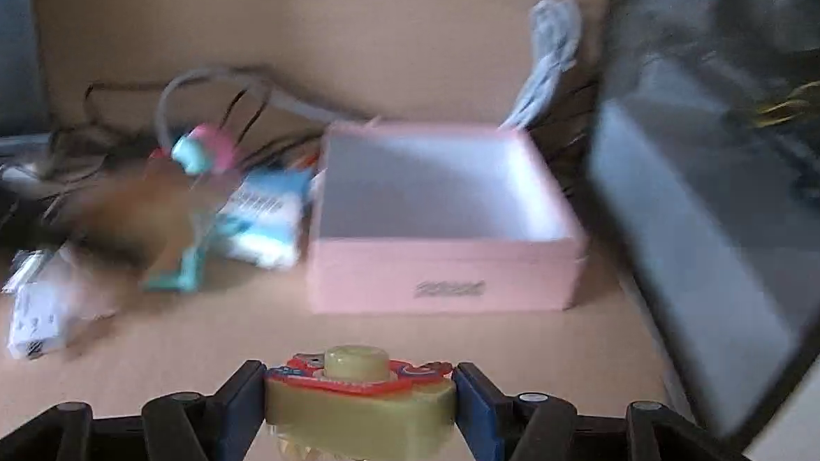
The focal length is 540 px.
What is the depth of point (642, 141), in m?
0.41
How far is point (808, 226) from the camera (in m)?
0.20
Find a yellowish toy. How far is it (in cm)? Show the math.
Position in the image: (361, 410)
Opposite edges: (265, 400), (454, 408)
Apparent size = √((454 − 265)² + (408 − 400)²) = 189 px
Physical size ≈ 4.5 cm
Depth = focal length × physical size / apparent size = 540 × 4.5 / 189 = 12.9 cm
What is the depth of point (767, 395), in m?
0.22
